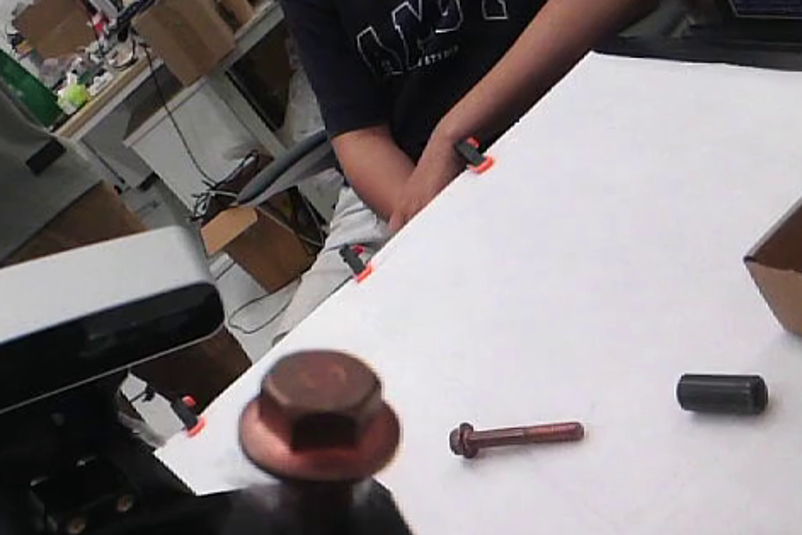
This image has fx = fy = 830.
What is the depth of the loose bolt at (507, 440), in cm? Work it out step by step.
Actual span ≈ 6.7 cm
Edge pixels: (450, 441), (583, 439)
Apparent span = √((583 - 450)² + (441 - 439)²) = 133 px
Depth = focal length × actual span / apparent span = 830 × 6.7 / 133 = 41.8 cm
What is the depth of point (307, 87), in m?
2.057
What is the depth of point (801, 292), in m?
0.340
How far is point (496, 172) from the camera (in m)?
0.627
